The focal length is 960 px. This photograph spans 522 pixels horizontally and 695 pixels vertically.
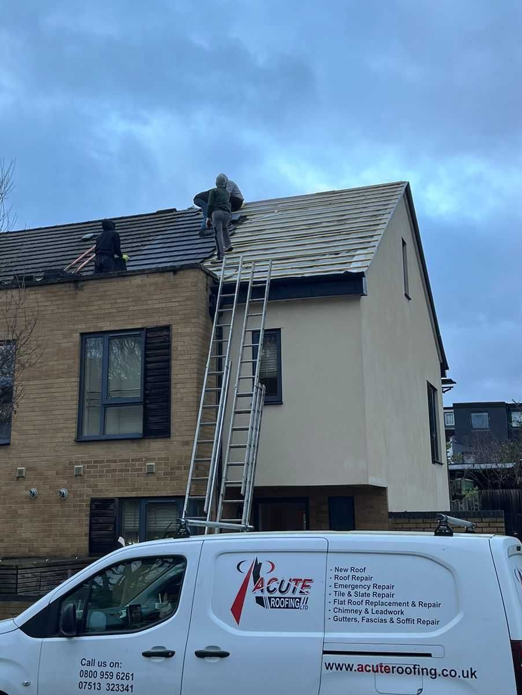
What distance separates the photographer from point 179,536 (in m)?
7.72

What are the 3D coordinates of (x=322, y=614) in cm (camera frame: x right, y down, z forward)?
(40, 173, 639)

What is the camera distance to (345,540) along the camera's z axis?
6.50 m

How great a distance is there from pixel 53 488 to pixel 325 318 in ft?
16.9

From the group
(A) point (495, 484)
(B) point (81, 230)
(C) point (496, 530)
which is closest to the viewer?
(C) point (496, 530)

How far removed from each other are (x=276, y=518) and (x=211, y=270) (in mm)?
4304

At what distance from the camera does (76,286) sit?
52.6 feet

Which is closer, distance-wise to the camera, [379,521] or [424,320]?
[379,521]

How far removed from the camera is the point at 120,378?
15.8 m

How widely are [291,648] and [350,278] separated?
960cm

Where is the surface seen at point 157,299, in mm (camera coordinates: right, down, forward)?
(-1666, -787, 15542)

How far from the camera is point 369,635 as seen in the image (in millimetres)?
6243

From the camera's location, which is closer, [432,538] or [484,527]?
[432,538]

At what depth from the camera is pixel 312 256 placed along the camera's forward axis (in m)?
16.2

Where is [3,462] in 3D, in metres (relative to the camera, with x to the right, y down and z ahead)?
(-4.24, 1.89, 16.00)

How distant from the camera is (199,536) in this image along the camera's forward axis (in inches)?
277

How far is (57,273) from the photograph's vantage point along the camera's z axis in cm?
1668

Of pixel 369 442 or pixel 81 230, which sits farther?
pixel 81 230

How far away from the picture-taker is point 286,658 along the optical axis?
249 inches

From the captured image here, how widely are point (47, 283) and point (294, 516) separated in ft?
18.6

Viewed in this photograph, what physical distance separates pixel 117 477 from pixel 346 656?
9.48 m

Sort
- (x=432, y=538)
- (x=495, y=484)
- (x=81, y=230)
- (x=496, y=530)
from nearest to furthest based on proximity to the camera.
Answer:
(x=432, y=538) < (x=496, y=530) < (x=81, y=230) < (x=495, y=484)

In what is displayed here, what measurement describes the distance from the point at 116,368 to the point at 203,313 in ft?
5.66
